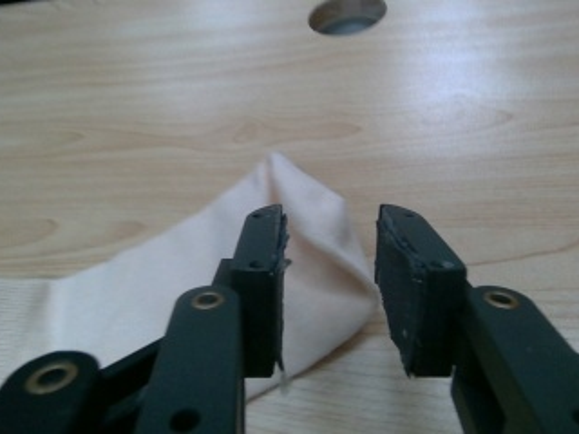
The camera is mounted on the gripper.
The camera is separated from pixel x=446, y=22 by 23 centimeters.
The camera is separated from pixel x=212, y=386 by 5 centimeters.
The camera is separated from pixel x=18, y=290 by 18 centimeters.
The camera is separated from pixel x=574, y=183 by 15 centimeters.
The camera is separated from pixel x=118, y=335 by 16 centimeters.
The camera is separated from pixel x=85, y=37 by 31 centimeters.
